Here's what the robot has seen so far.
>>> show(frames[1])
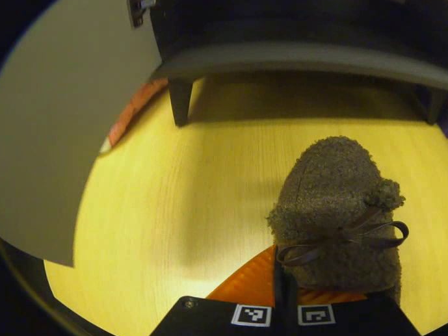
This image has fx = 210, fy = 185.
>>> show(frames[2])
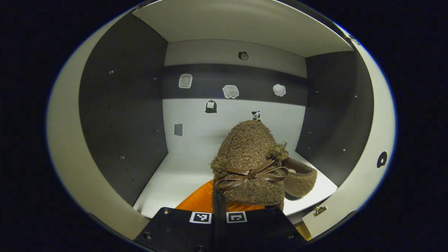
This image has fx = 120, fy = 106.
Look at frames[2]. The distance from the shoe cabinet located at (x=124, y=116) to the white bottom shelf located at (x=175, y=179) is 20 centimeters.
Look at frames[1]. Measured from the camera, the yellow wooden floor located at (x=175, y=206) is 28 centimeters away.
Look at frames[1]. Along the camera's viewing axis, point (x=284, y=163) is 28 centimeters out.
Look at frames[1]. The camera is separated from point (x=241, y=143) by 31 centimeters.
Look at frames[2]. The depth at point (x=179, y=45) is 26 centimeters.
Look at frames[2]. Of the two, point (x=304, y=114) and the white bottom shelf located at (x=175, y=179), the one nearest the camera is the white bottom shelf located at (x=175, y=179).
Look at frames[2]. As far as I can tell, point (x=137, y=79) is 18 centimeters from the camera.
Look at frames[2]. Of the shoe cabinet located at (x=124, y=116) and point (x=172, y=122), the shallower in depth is the shoe cabinet located at (x=124, y=116).
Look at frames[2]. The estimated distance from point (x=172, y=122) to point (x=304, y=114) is 46 centimeters.
